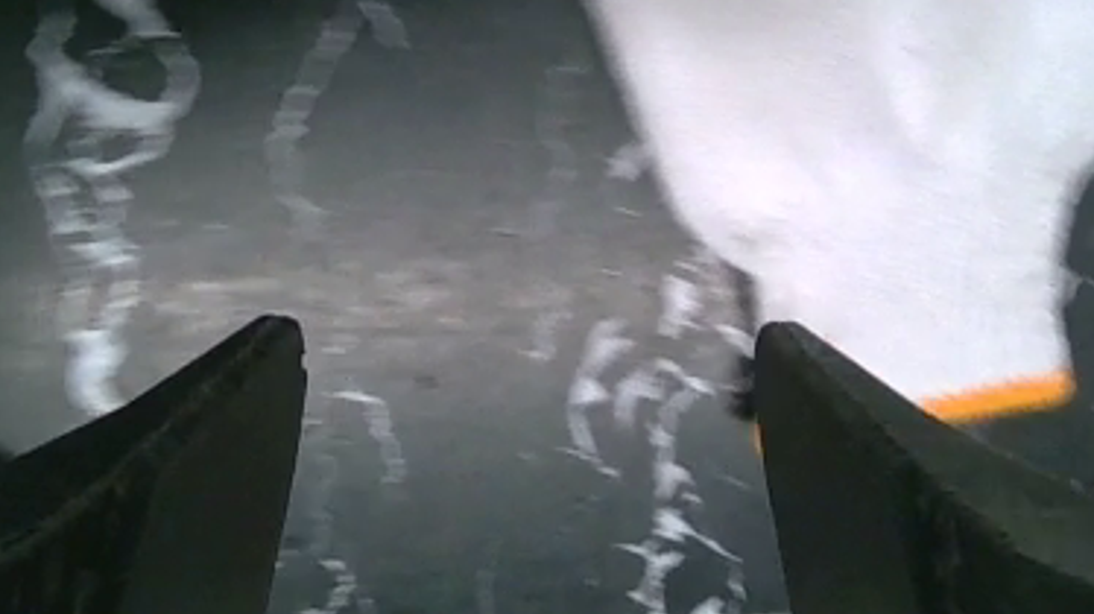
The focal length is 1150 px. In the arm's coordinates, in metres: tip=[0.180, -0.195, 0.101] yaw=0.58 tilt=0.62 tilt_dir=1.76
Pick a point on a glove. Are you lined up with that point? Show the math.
Glove: at (879, 16)
Spot straight below the gripper: (415, 162)
Error right in the image ≈ 0.096 m
Error up in the image ≈ 0.028 m
Image right, in the arm's axes = (cos(yaw), sin(yaw)) = (cos(0.58), sin(0.58)) = (0.836, 0.548)
Image up, in the arm's axes = (-sin(yaw), cos(yaw)) = (-0.548, 0.836)
Move = error right · image right + error up · image up = 0.096 · (0.836, 0.548) + 0.028 · (-0.548, 0.836) = (0.065, 0.076) m
Target = tip + move = (0.180, -0.195) + (0.065, 0.076) = (0.245, -0.119) m
Distance to move = √(0.065² + 0.076²) = 0.100 m
Lined up (within 0.02 m)? 0.100 ≥ 0.02, so no
